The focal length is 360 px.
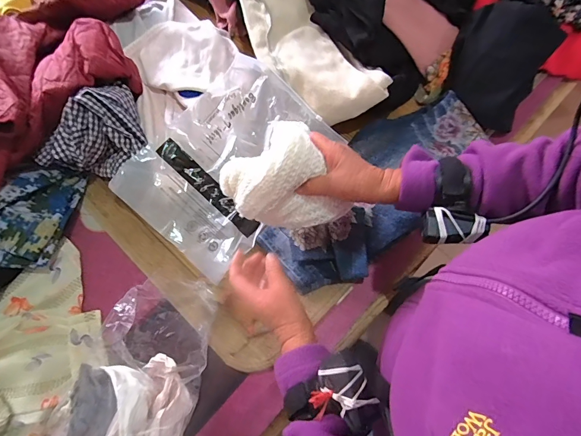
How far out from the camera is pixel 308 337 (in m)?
0.408

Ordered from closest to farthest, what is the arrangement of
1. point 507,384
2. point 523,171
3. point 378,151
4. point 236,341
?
point 507,384 → point 523,171 → point 236,341 → point 378,151

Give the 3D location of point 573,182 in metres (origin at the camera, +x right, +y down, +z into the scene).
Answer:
(0.274, -0.034, 0.350)

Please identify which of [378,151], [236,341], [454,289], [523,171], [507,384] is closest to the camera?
[507,384]

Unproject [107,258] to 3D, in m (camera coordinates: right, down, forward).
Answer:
(-0.333, 0.074, 0.656)

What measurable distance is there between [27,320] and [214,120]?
0.461m

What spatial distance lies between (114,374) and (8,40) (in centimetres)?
60.0

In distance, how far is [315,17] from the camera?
71.0cm

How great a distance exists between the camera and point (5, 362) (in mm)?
559

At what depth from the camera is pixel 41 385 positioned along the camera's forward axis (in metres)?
0.556

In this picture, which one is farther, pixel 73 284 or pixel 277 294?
pixel 73 284

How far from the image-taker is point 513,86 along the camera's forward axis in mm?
678

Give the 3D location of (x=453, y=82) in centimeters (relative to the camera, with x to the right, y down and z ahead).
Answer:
(31.1, -25.8, 68.9)

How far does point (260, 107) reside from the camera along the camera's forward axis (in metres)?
0.690

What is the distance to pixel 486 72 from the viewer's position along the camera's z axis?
26.77 inches

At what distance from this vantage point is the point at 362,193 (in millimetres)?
426

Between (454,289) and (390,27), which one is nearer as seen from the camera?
(454,289)

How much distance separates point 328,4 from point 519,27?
35.4cm

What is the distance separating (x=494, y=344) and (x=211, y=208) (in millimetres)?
534

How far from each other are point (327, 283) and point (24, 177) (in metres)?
0.558

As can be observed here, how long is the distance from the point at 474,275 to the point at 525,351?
74mm

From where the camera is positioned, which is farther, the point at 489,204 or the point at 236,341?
the point at 236,341

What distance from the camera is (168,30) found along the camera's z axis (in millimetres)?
725
